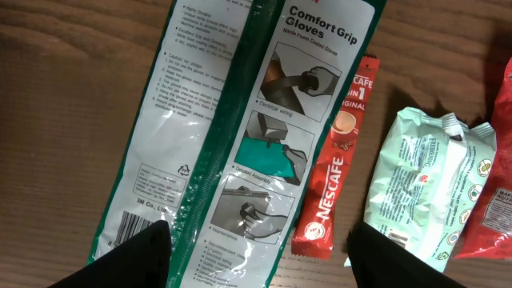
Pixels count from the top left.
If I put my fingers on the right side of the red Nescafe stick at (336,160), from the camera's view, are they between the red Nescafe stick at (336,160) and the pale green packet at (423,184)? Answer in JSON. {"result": "yes"}
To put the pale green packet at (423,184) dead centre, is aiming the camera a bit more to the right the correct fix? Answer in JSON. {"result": "yes"}
